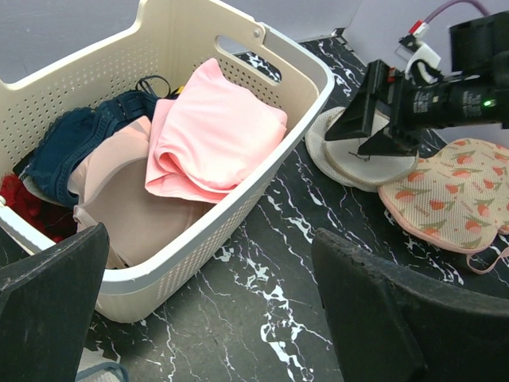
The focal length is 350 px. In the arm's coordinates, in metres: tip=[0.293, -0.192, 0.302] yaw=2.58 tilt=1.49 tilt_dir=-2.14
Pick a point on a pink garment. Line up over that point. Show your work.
Pink garment: pixel (215, 135)
Going straight down, the gripper lands at: (164, 358)
Error right in the image ≈ 0.030 m
Error up in the image ≈ 0.213 m
Image right, in the arm's axes = (cos(yaw), sin(yaw)) = (cos(2.58), sin(2.58)) = (-0.846, 0.533)
Image up, in the arm's axes = (-sin(yaw), cos(yaw)) = (-0.533, -0.846)
Move = error right × image right + error up × image up = 0.030 × (-0.846, 0.533) + 0.213 × (-0.533, -0.846) = (-0.139, -0.164) m
Goal = tip + move = (0.293, -0.192) + (-0.139, -0.164) = (0.154, -0.356) m
Distance to move = √((-0.139)² + (-0.164)²) = 0.215 m
Lined up already (within 0.02 m)? 0.215 ≥ 0.02, so no
